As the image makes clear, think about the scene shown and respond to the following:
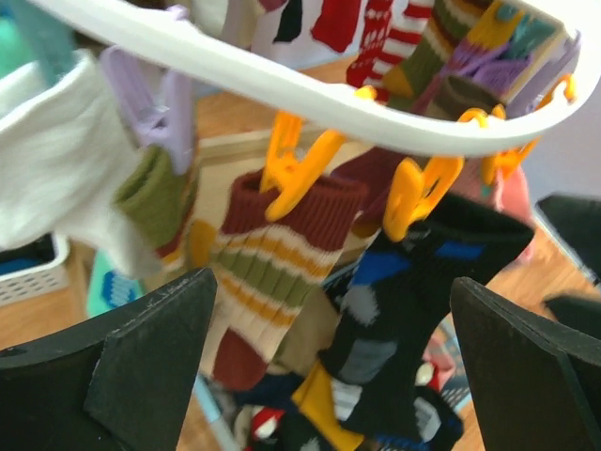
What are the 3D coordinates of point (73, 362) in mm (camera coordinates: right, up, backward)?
(-39, -24, -73)

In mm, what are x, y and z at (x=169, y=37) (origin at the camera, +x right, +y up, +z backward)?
(-38, 55, -122)

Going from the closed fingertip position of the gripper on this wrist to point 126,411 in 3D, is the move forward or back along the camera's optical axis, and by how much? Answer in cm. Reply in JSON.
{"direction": "back", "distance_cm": 5.8}

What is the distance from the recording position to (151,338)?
0.10 meters

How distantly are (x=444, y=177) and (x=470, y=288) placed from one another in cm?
6.2

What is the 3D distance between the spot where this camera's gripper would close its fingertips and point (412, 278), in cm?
11.8

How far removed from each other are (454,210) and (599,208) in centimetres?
7.9

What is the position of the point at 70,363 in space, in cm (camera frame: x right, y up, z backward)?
(-3.9, -2.4, -7.2)

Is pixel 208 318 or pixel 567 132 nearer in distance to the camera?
pixel 208 318

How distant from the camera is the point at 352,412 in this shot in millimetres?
361

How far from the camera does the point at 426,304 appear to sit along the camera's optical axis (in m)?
0.26

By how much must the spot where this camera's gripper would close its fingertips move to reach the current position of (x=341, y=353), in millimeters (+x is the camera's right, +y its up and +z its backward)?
(22, -83, -175)

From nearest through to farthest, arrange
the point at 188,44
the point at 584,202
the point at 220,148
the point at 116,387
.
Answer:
the point at 116,387
the point at 188,44
the point at 584,202
the point at 220,148

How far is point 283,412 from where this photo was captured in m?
0.42

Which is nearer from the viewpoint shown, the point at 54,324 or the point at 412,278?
the point at 412,278

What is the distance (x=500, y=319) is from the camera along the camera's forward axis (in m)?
0.10

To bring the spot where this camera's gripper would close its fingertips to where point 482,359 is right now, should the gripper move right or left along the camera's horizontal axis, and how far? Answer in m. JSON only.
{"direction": "right", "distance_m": 0.040}

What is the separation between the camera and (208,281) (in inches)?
5.72

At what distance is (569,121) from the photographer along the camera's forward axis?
67.8 centimetres

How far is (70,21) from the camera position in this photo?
0.13m

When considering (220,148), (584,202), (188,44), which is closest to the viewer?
(188,44)

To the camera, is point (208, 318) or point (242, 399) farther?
point (242, 399)

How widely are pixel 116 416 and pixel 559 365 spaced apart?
8.9 centimetres

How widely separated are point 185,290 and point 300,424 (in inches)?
13.38

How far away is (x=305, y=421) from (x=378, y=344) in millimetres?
163

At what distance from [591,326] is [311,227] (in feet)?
0.41

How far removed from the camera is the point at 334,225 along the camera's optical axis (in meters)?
0.18
